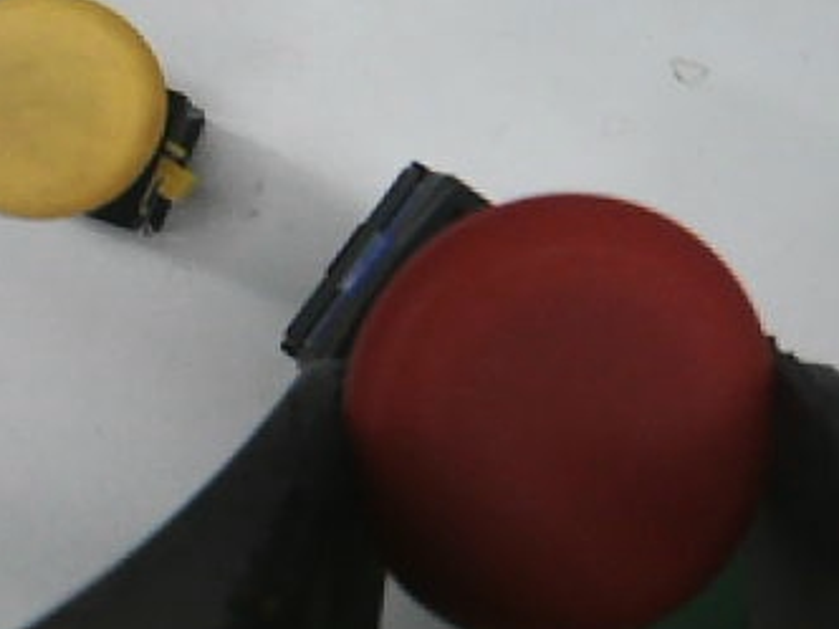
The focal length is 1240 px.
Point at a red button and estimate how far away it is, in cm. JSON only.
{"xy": [564, 367], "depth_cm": 10.9}
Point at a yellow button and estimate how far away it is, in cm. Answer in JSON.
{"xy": [41, 97], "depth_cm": 20.2}
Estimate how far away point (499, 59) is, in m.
0.29
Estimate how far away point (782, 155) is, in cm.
30.4
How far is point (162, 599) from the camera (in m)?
0.08
